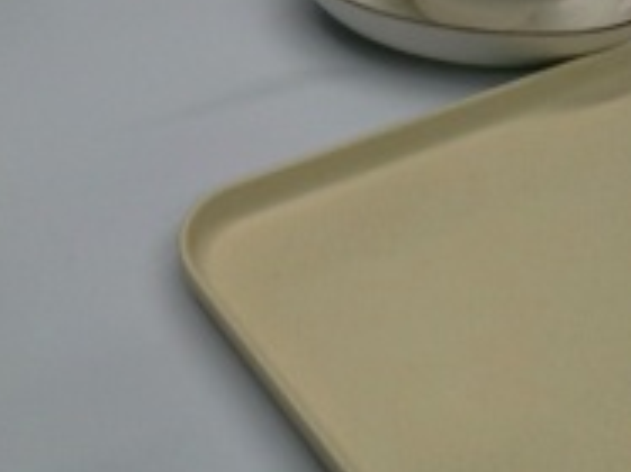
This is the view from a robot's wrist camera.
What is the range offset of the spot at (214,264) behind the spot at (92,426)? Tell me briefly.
0.046 m, approximately.

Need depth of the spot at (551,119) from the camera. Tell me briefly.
Roughly 0.324 m from the viewpoint.

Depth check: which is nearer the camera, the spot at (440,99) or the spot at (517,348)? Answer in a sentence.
Pretty sure it's the spot at (517,348).

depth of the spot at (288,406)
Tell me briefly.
Looks like 0.193 m.

